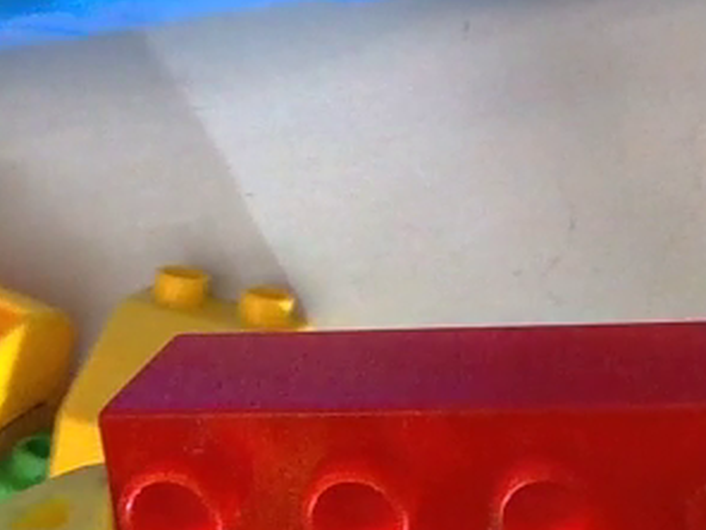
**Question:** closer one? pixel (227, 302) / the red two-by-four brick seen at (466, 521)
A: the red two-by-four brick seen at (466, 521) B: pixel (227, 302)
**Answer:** A: the red two-by-four brick seen at (466, 521)

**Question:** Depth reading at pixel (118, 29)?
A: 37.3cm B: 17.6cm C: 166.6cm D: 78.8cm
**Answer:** B: 17.6cm

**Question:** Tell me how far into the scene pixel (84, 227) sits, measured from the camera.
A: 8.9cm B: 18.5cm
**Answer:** B: 18.5cm

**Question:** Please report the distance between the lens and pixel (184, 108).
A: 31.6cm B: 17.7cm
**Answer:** B: 17.7cm

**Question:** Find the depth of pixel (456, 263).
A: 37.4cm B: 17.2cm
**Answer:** B: 17.2cm

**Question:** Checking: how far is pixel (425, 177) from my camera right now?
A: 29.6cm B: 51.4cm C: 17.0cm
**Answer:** C: 17.0cm

